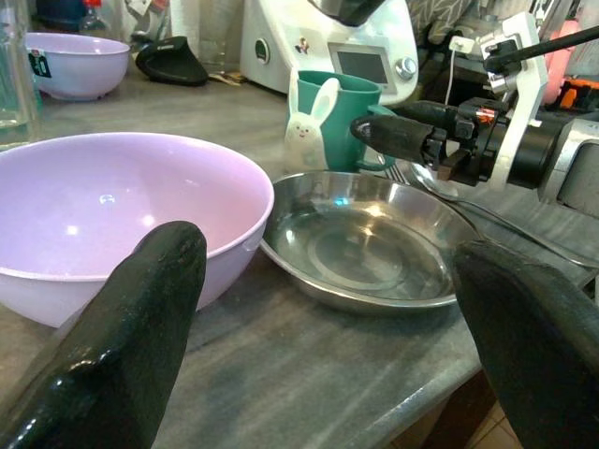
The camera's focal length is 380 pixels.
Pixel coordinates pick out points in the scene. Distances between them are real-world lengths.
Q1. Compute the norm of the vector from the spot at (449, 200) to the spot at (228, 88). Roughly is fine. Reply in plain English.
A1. Best guess: 43 centimetres.

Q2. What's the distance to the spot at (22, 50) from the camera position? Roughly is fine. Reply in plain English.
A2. 31 centimetres from the camera.

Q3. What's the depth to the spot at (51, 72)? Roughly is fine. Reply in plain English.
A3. 43 centimetres from the camera.

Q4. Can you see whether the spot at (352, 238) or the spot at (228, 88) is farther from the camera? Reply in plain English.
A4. The spot at (228, 88), by depth.

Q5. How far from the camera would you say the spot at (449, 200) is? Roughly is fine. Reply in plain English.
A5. Close to 37 centimetres.

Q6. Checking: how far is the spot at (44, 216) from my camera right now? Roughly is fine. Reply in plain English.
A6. Estimated at 19 centimetres.

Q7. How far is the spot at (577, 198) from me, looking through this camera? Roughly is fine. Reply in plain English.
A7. It's roughly 24 centimetres from the lens.

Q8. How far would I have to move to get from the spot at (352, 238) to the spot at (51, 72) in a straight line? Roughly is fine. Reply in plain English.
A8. Straight line: 40 centimetres.

